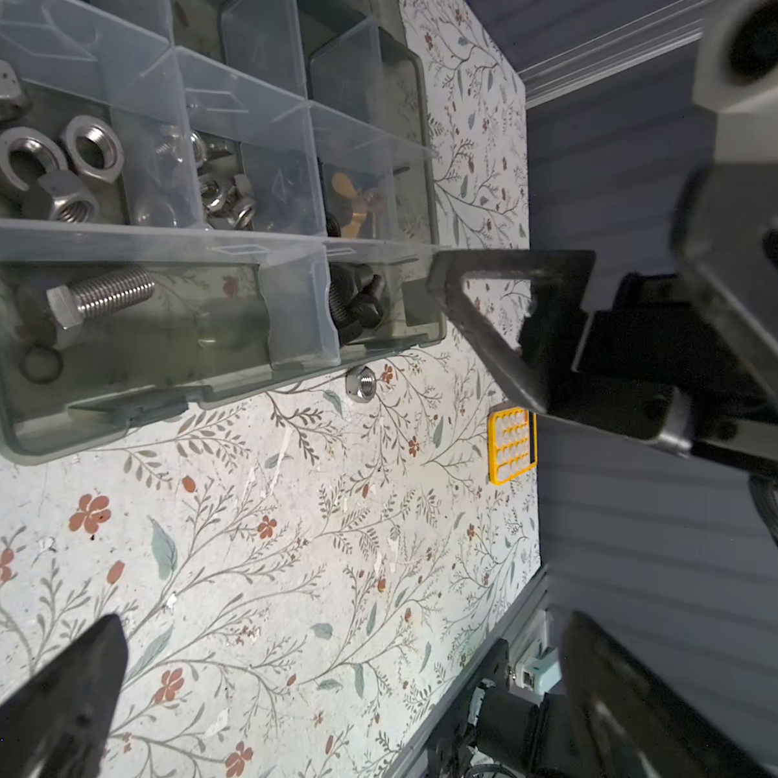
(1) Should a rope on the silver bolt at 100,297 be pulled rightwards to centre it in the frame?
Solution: Yes.
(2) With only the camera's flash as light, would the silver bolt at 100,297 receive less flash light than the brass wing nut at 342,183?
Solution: No.
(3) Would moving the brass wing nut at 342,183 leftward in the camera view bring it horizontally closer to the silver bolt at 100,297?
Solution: Yes.
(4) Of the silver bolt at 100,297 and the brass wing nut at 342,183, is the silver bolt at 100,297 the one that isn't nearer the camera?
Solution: No.
